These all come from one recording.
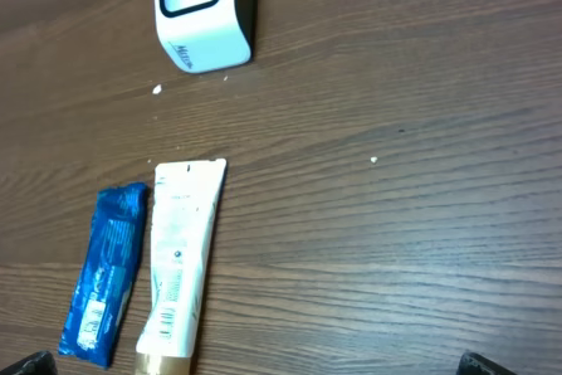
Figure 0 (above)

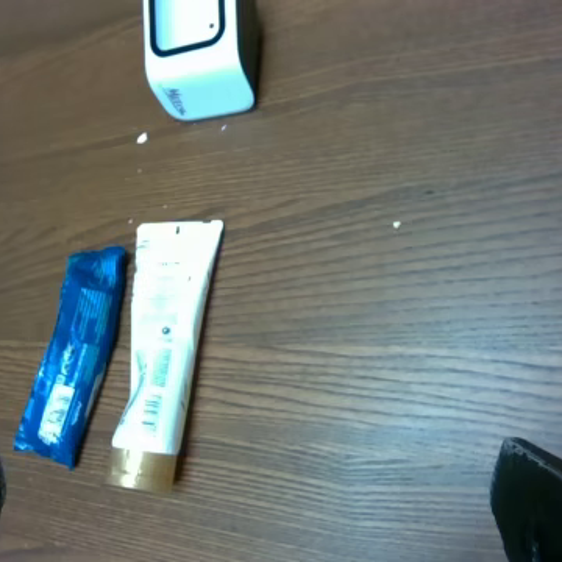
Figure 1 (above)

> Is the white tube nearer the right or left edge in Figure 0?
left
